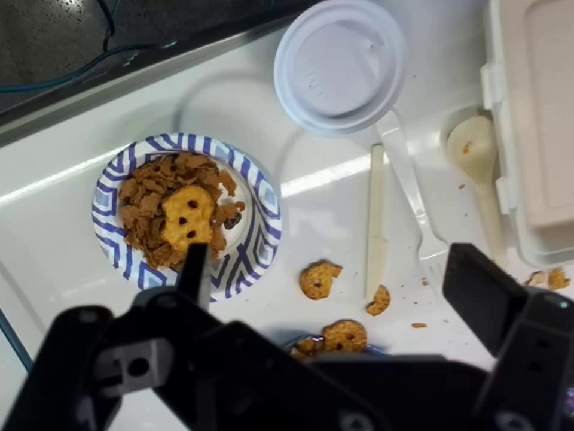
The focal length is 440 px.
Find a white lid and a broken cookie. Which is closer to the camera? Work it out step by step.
White lid: pixel (339, 72), depth ≈ 32.1 cm
Broken cookie: pixel (320, 279), depth ≈ 39.7 cm
Depths: 32.1 < 39.7
Answer: white lid
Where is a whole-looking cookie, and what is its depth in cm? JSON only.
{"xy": [345, 337], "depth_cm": 42.4}
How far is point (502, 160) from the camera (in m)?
0.32
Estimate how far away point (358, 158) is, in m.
0.35
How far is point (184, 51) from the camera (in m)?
0.37
